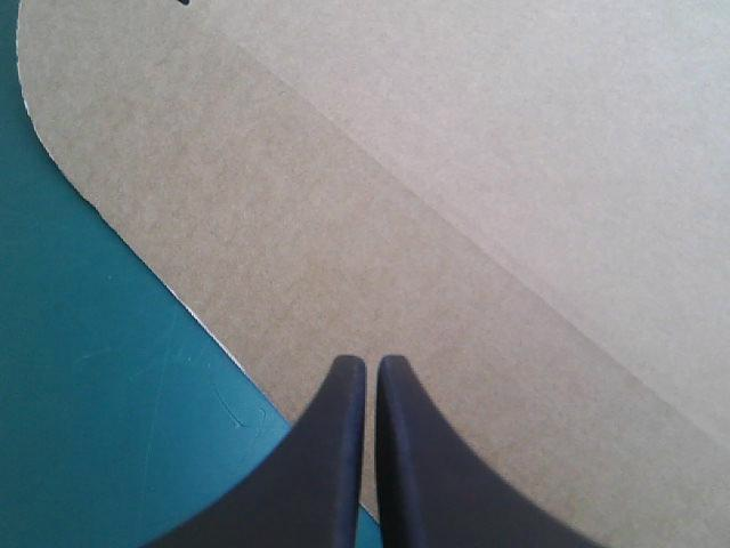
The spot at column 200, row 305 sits 9.3 inches from the camera.
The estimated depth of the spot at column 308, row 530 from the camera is 2.4 inches.
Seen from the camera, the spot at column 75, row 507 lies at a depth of 8.3 inches.
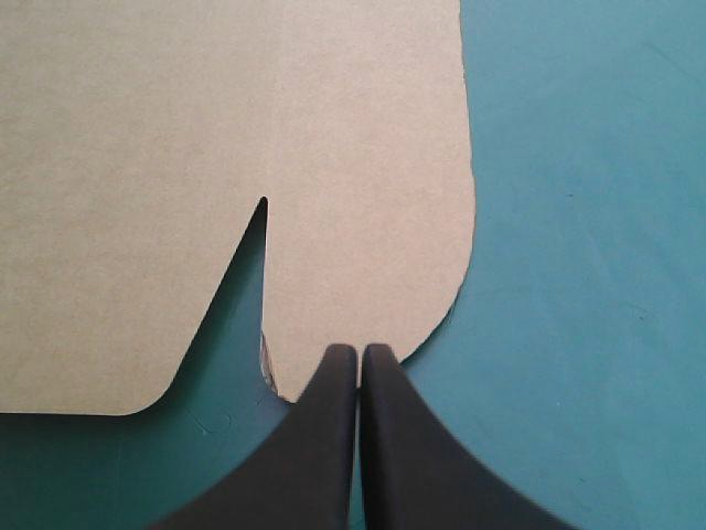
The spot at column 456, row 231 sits 9.9 inches from the camera.
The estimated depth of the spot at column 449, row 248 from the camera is 9.8 inches.
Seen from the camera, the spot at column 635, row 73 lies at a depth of 11.4 inches.
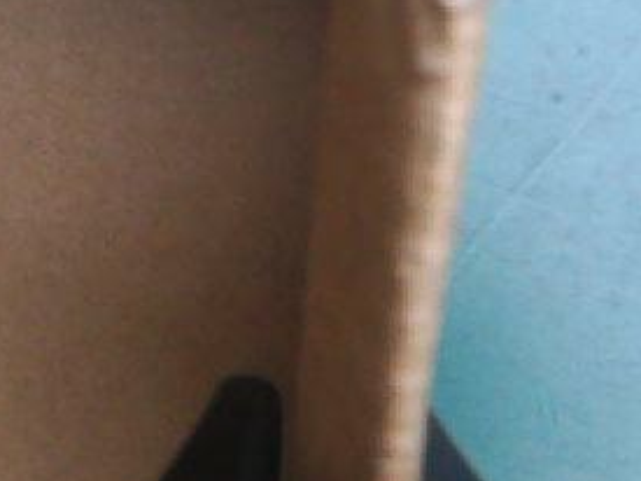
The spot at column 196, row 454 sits 4.0 inches from the camera.
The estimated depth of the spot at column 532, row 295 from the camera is 8.3 inches.
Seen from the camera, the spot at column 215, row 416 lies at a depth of 4.3 inches.
